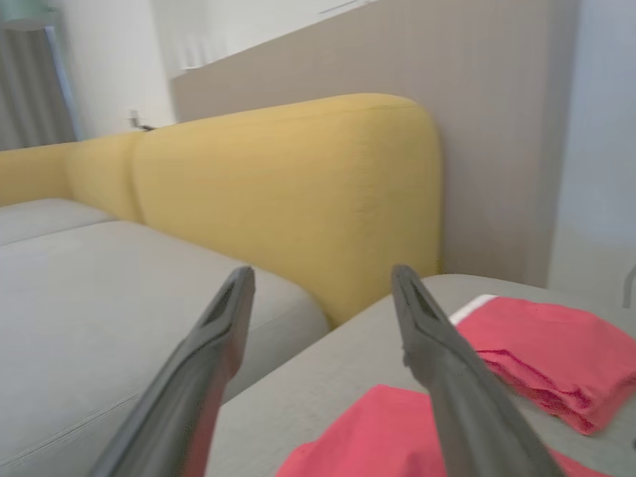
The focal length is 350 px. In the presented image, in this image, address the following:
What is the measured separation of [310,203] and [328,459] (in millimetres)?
488

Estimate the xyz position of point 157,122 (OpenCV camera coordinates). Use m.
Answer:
(-0.811, -0.590, 1.772)

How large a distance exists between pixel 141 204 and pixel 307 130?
973mm

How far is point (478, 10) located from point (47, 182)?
2.50 meters

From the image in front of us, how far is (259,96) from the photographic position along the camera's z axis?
1.18 m

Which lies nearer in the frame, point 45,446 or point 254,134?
point 45,446

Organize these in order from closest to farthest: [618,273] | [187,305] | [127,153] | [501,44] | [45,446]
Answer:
1. [45,446]
2. [187,305]
3. [501,44]
4. [618,273]
5. [127,153]

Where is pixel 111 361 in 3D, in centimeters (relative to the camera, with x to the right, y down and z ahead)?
(-27.9, 16.6, 46.0)

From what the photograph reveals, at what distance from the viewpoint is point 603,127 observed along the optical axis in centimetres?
73.5

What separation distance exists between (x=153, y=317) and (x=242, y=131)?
1.529ft

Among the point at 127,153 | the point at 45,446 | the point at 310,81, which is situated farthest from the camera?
the point at 127,153

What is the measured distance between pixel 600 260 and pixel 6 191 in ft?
9.56

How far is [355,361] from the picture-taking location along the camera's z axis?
384 millimetres

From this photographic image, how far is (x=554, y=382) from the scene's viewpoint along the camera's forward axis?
0.889 ft

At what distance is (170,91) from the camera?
160.3cm

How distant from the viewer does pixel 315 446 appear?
0.824 ft

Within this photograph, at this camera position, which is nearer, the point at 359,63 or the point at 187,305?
the point at 187,305

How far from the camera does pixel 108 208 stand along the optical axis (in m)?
1.65

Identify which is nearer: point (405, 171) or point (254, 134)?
point (405, 171)

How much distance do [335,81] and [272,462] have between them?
2.994ft

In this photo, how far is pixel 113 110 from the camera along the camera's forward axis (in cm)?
216.3

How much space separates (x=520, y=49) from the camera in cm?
62.9

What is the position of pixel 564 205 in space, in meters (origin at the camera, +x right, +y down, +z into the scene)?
(0.610, -0.083, 0.844)
